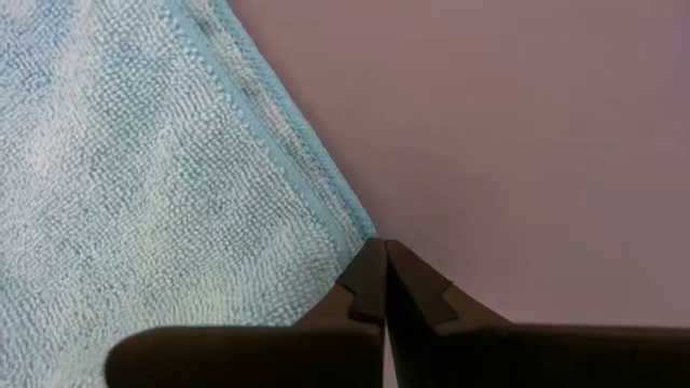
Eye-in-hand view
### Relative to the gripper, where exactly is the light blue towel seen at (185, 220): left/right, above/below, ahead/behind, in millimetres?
Left 66 millimetres, then up 6 millimetres, then forward 13 millimetres.

